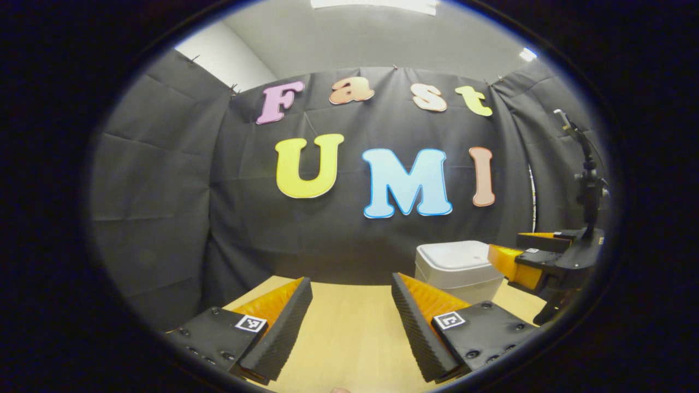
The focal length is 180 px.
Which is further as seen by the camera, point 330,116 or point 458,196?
point 330,116

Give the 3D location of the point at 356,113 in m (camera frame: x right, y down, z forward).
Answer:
(0.042, -0.523, 0.795)

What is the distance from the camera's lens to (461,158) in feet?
2.325

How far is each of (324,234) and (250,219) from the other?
43.1cm

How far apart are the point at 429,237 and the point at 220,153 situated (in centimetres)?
134.6

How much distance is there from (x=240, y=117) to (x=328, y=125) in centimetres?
67.2

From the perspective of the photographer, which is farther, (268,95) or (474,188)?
(268,95)

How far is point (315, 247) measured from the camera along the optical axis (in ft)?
2.576

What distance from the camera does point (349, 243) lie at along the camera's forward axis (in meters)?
0.764

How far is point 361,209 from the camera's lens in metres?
0.762

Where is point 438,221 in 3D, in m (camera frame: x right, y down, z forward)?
(0.407, 0.097, 0.712)

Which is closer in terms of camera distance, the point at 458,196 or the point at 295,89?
the point at 458,196

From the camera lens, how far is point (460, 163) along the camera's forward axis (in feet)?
2.329

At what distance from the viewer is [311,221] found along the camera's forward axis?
79.1 centimetres

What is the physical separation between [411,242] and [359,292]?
0.350m

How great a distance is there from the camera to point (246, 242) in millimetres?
844

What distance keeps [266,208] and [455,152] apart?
100.7cm

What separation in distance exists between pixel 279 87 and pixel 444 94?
1.049 meters

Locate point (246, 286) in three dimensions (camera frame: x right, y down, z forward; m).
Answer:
(-0.635, 0.593, 0.834)

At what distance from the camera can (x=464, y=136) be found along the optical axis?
0.705 meters

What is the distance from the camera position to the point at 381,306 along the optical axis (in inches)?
22.39
